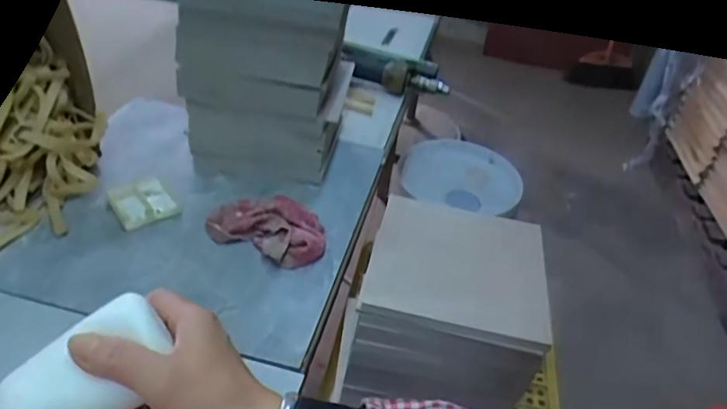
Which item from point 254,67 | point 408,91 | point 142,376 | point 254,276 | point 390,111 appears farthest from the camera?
point 408,91

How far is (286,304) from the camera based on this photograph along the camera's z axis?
1.843 feet

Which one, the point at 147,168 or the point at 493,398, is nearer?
the point at 493,398

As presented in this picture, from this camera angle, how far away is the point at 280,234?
60.0 cm

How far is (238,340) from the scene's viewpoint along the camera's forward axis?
522mm

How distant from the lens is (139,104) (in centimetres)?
79.6

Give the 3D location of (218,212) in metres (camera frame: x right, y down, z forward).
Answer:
(-0.168, 0.009, 0.648)

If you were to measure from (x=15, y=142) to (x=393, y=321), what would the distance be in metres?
0.458

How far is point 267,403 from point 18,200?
1.508 feet

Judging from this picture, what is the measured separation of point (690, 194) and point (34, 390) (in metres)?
2.056

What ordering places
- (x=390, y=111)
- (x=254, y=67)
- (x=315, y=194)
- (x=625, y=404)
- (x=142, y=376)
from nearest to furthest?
1. (x=142, y=376)
2. (x=254, y=67)
3. (x=315, y=194)
4. (x=390, y=111)
5. (x=625, y=404)

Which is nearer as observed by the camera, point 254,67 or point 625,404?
point 254,67

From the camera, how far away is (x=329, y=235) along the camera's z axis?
2.134ft

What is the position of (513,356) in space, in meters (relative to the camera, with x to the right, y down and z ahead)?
(0.147, 0.150, 0.548)

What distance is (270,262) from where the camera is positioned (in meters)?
0.601

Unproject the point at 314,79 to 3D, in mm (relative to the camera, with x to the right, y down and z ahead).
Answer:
(-56, -144, 640)

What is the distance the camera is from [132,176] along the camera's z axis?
2.548 feet

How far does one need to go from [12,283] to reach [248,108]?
0.311 m

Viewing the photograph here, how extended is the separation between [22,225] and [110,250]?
0.104 meters

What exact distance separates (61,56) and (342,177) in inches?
15.16

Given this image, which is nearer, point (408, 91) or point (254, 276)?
point (254, 276)

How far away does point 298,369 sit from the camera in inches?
19.94

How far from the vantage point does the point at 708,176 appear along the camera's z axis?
1820 mm
